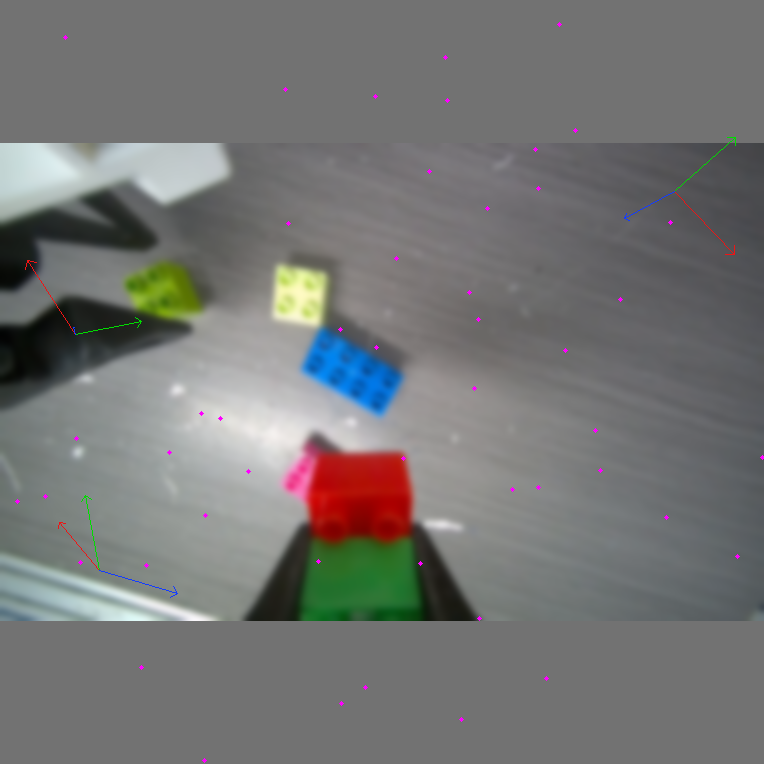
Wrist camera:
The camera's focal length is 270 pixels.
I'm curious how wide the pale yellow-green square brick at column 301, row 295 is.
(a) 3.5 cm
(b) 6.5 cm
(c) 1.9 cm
(a) 3.5 cm
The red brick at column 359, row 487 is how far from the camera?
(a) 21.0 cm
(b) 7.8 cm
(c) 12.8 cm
(b) 7.8 cm
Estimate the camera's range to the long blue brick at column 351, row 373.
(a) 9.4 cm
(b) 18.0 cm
(b) 18.0 cm
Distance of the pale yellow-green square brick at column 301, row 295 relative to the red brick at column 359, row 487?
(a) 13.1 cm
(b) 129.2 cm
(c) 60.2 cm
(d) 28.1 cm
(a) 13.1 cm
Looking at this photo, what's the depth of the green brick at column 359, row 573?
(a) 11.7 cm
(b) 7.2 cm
(b) 7.2 cm
